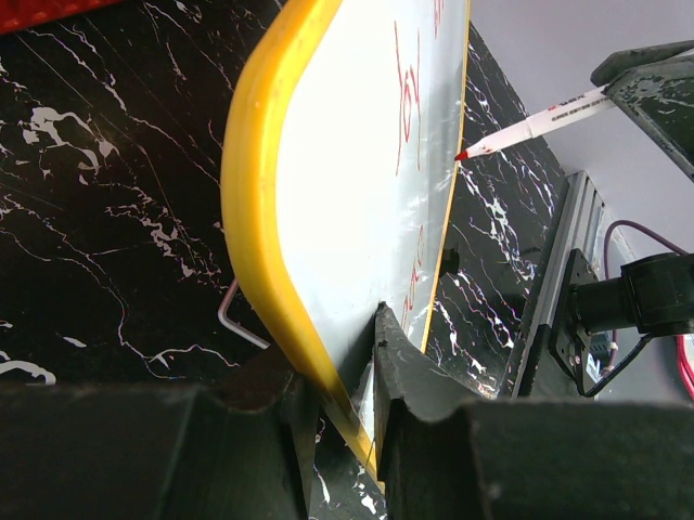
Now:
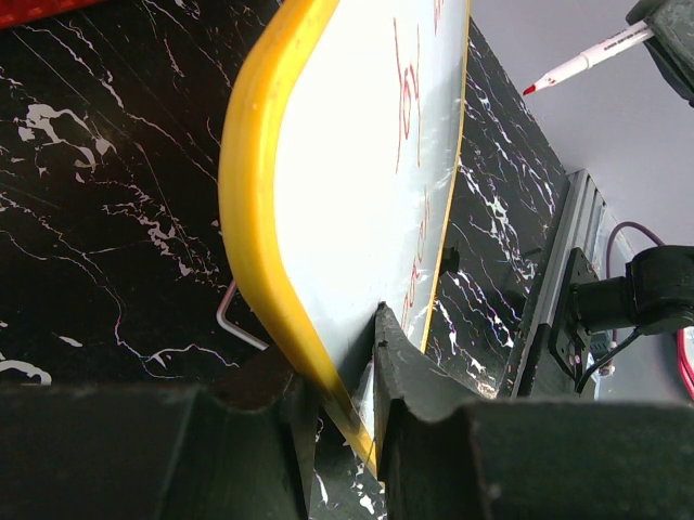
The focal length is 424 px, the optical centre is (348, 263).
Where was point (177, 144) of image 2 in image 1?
[179, 146]
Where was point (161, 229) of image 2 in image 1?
[163, 230]
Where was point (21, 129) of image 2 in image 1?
[25, 132]
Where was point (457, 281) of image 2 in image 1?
[457, 282]
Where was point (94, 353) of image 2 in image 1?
[98, 354]
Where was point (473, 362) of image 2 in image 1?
[473, 362]
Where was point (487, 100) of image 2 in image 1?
[486, 102]
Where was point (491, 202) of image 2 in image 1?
[491, 203]
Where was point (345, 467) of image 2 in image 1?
[346, 467]
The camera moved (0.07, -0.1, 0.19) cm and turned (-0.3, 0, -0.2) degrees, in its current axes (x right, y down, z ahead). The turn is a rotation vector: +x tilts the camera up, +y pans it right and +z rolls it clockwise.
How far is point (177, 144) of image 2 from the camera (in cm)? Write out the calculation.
In image 1: (179, 146)
Lens distortion: small
Without the rotation = (179, 146) rotated by (0.3, 0, 0.2) degrees = (179, 143)
Disparity in x = 179 − 177 = 2 px, too small to triangulate
Depth by eye ≈ 26.3 cm
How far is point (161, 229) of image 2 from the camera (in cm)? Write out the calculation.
In image 1: (163, 230)
Lens distortion: small
Without the rotation = (163, 230) rotated by (0.3, 0, 0.2) degrees = (163, 227)
Disparity in x = 163 − 161 = 2 px, too small to triangulate
Depth by eye ≈ 24.2 cm
